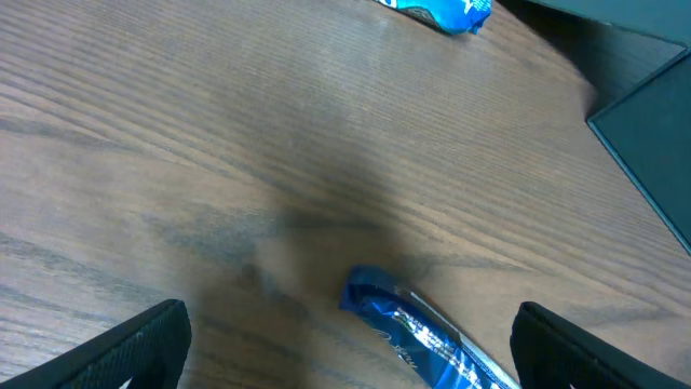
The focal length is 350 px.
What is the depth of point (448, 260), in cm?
21.8
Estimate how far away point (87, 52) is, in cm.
21.2
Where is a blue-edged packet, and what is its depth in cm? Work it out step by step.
Pixel: (435, 349)
Endpoints: (406, 362), (444, 319)
Apparent size = sqrt((444 - 406)^2 + (362 - 319)^2) = 57 px
Real size: about 3.2 cm
Distance = focal length * real size / apparent size = 350 * 3.2 / 57 = 19.6 cm
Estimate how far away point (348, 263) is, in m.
0.20
